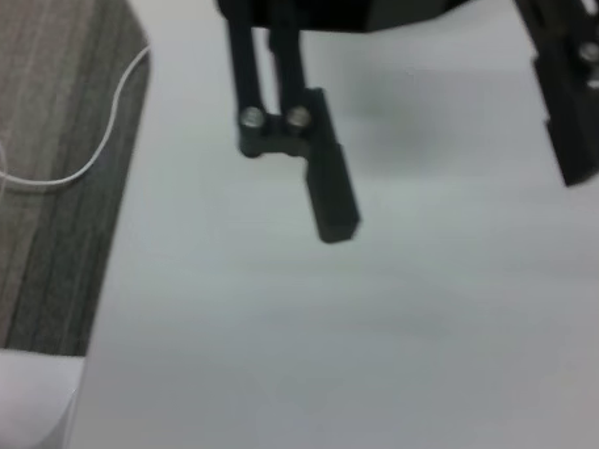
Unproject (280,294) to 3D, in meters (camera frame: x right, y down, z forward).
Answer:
(-0.006, 0.023, 0.260)

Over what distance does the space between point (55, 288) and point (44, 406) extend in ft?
1.215

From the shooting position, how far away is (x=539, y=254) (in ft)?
0.823

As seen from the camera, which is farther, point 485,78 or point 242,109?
point 485,78

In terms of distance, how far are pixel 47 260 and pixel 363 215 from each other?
0.941 m

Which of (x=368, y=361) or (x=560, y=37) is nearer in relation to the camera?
(x=560, y=37)

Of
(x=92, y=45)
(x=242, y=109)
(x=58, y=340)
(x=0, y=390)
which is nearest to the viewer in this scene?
(x=242, y=109)

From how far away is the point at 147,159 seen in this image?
11.52 inches

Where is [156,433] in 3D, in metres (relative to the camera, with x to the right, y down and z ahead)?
(-0.044, 0.065, 0.247)

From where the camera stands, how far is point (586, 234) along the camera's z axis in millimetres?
251

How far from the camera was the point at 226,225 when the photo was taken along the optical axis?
275mm

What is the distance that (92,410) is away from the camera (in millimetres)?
254

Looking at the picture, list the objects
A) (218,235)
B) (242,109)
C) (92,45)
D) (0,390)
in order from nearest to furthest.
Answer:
(242,109), (218,235), (0,390), (92,45)

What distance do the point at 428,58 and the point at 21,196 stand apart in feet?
3.271

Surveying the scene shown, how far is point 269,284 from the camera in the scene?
0.262m

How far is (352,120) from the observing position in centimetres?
28.5

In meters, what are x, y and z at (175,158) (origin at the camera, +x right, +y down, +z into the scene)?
(-0.045, -0.024, 0.291)

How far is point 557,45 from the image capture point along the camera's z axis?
0.169 m

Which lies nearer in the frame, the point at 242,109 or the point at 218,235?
the point at 242,109

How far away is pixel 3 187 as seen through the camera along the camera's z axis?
46.99 inches

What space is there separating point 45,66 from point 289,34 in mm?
1193

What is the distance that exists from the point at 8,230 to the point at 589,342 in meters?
1.053

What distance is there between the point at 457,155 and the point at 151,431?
0.135m
